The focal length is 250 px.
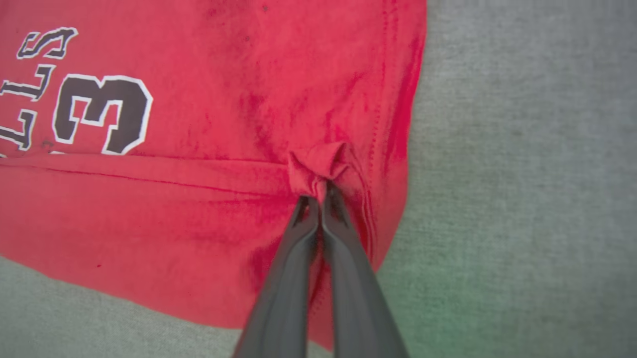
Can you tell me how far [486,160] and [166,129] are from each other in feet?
0.495

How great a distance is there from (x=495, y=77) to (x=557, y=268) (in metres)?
0.076

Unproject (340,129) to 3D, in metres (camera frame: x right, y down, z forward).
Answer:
(0.010, -0.021, 0.106)

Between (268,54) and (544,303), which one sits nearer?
(544,303)

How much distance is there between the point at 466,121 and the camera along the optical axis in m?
0.096

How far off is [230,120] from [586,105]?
148mm

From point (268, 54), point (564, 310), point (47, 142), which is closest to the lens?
point (564, 310)

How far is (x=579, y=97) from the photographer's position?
0.088 m

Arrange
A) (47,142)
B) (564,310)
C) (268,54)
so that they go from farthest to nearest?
(47,142) > (268,54) > (564,310)

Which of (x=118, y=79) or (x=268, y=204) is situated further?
(x=118, y=79)

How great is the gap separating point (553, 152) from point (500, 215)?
31mm

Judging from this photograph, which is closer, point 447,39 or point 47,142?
point 447,39

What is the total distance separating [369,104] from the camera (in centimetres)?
10.4

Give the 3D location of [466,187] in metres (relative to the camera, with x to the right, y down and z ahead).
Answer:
(0.058, 0.004, 0.094)

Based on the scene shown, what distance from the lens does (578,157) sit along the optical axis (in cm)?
8.6

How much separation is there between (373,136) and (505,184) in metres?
0.053

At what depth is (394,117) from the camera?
4.00 inches

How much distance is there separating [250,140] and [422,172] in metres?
0.078

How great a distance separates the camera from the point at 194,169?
0.118 meters

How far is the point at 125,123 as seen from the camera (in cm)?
13.4

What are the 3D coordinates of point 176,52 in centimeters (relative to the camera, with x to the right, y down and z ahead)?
(-7.7, -6.7, 13.0)

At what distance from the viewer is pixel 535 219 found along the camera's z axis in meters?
0.088

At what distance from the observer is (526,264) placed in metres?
0.087
